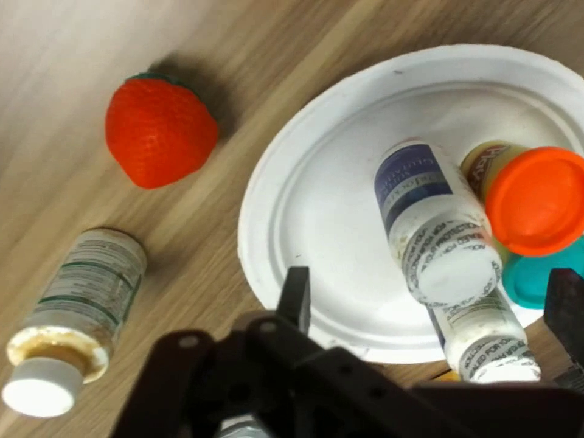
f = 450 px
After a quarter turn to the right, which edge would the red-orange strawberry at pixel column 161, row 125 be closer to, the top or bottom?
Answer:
top
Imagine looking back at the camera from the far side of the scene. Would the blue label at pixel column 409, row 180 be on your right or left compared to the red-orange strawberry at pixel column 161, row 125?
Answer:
left
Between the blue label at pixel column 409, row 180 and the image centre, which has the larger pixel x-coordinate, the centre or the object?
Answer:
the object
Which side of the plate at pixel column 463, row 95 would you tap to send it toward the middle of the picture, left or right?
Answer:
right
